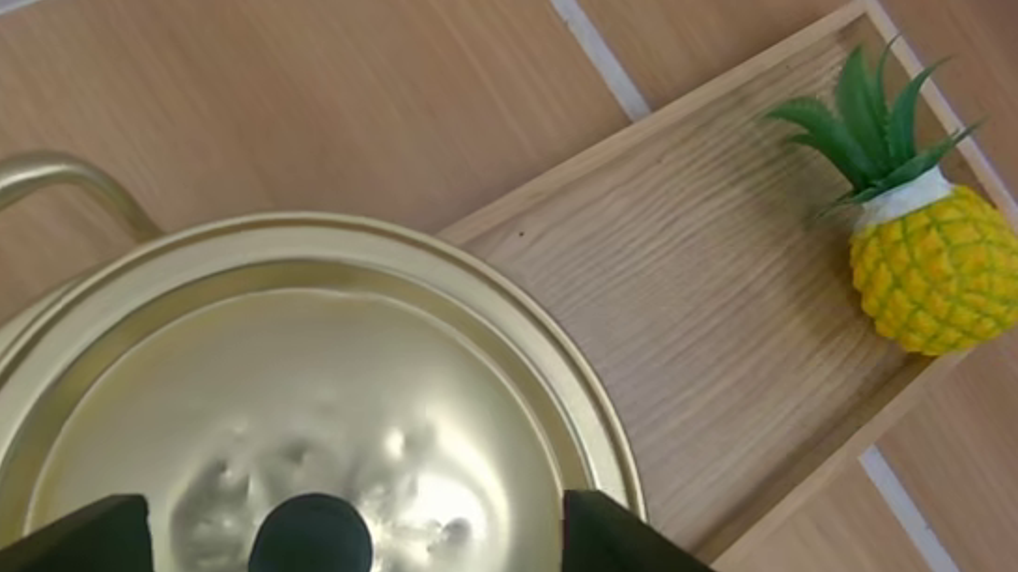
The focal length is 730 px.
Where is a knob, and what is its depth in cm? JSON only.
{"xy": [311, 557], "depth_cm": 15.4}
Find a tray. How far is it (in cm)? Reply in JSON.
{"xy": [701, 285], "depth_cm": 30.0}
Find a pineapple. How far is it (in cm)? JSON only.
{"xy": [929, 266], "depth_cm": 27.5}
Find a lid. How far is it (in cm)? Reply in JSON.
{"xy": [385, 378], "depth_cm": 18.7}
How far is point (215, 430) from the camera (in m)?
0.176
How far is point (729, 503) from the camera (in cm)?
28.3
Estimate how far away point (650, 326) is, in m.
0.290
